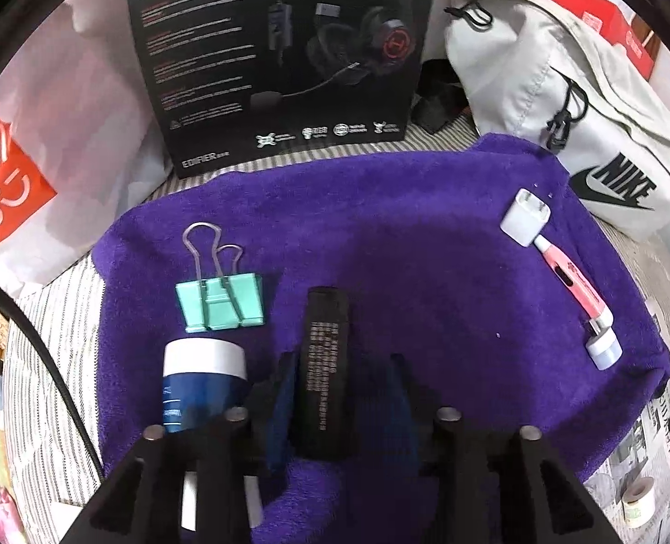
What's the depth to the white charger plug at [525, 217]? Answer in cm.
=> Around 16 cm
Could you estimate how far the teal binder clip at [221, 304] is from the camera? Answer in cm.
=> Around 13 cm
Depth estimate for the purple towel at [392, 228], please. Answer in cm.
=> Around 17 cm
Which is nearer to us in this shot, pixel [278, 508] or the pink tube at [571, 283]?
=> Pixel [278, 508]
